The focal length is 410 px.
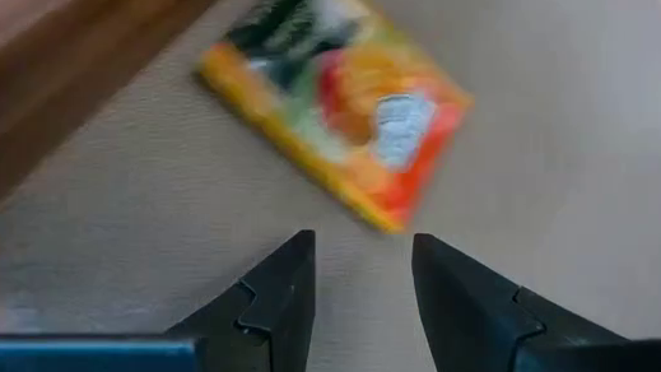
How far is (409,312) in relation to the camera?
132mm

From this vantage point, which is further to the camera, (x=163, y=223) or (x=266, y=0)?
(x=266, y=0)

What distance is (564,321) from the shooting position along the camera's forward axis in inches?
2.48

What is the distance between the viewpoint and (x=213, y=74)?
112 mm

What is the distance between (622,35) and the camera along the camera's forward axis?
9.43 inches

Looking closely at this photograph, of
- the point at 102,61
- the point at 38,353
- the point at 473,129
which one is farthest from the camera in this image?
the point at 473,129

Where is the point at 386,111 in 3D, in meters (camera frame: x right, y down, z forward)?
(0.018, -0.024, 0.134)

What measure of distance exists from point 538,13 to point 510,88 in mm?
54

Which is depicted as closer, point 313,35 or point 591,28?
point 313,35

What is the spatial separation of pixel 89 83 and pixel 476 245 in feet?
0.434

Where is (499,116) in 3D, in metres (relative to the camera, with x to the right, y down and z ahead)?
(0.071, -0.029, 0.171)

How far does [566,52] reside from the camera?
0.206m

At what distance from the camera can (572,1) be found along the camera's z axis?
8.59 inches

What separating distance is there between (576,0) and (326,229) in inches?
7.95

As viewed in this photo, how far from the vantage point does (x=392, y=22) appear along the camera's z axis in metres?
0.152

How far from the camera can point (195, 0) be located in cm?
11.7

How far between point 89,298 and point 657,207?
266 mm

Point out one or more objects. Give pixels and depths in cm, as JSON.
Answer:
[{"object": "orange tea sachet", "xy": [339, 91], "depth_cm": 12.8}]
